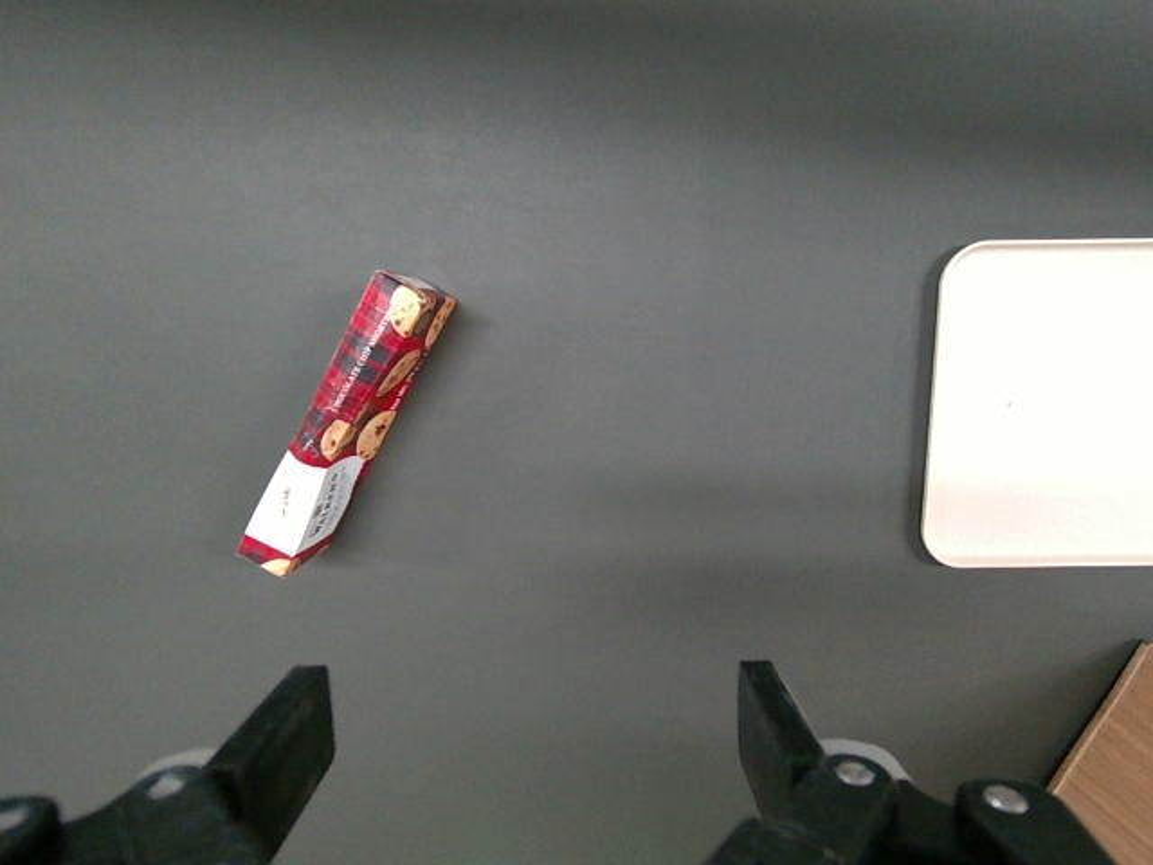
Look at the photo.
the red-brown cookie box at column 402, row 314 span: 227 mm
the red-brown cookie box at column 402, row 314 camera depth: 449 mm
